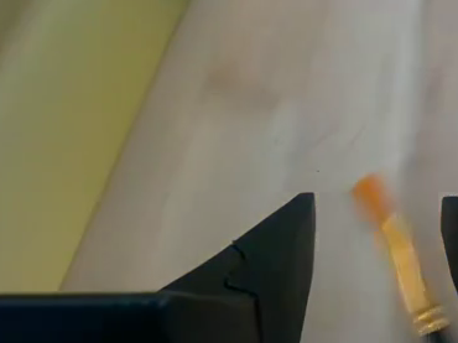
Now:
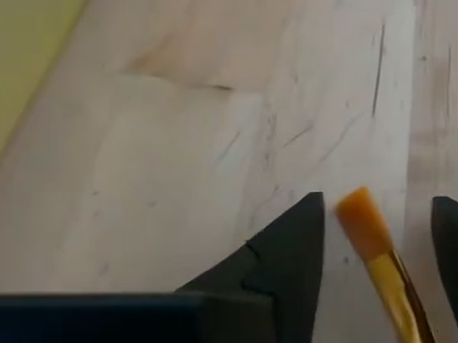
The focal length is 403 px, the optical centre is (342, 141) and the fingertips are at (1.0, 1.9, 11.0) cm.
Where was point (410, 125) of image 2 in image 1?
[408, 126]
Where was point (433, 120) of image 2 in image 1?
[427, 122]
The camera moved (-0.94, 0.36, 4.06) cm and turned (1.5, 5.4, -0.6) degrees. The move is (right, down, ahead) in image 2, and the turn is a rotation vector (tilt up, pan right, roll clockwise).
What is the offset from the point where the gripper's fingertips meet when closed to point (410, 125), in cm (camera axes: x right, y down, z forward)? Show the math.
In image 1: (408, 126)
Lens distortion: small
Without the rotation = (408, 126) rotated by (-1.5, -5.4, 0.6) degrees = (370, 137)
Parallax in x = 370 − 410 = -40 px
Pixels from centre = 370 − 342 = 28 px
Depth = (focal length × move right − pixels from centre × move ahead) ÷ parallax = (403 × (-0.94) − 28 × 4.06) ÷ (-40) = (-378.82 − 113.68) ÷ (-40) = -492.5 ÷ (-40) = 12.3 cm
Right of the camera = (x − centre x) × depth ÷ focal length = (410 − 342) × 12.3 ÷ 403 = 2.1 cm
Down from the camera = (y − centre y) × depth ÷ focal length = (125 − 141) × 12.3 ÷ 403 = -0.5 cm
From the fingertips = (right, down, depth) − fingertips = (2.1, -0.5, 12.3) − (1.0, 1.9, 11.0) = (1.1, -2.4, 1.3) cm
Between the fingers? no
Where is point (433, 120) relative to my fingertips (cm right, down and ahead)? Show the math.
In image 1: (427, 122)
Lens distortion: small
Without the rotation = (427, 122) rotated by (-1.5, -5.4, 0.6) degrees = (388, 133)
Parallax in x = 388 − 433 = -45 px
Pixels from centre = 388 − 342 = 46 px
Depth = (focal length × move right − pixels from centre × move ahead) ÷ parallax = (403 × (-0.94) − 46 × 4.06) ÷ (-45) = (-378.82 − 186.76) ÷ (-45) = -565.58 ÷ (-45) = 12.6 cm
Right of the camera = (x − centre x) × depth ÷ focal length = (433 − 342) × 12.6 ÷ 403 = 2.8 cm
Down from the camera = (y − centre y) × depth ÷ focal length = (120 − 141) × 12.6 ÷ 403 = -0.7 cm
From the fingertips = (right, down, depth) − fingertips = (2.8, -0.7, 12.6) − (1.0, 1.9, 11.0) = (1.8, -2.6, 1.6) cm
Between the fingers? no
